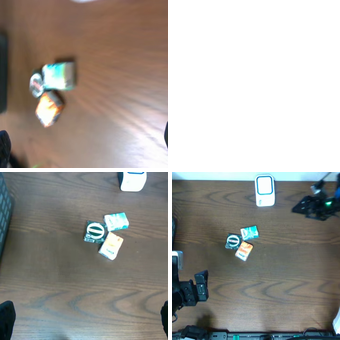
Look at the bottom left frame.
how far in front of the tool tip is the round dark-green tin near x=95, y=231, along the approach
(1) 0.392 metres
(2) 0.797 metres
1
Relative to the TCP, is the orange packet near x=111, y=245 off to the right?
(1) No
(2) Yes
2
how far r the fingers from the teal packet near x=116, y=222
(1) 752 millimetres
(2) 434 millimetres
2
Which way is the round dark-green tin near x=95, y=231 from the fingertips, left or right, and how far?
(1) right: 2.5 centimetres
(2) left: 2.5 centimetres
1
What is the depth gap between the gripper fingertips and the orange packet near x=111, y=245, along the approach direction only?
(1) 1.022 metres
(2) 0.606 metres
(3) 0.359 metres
3
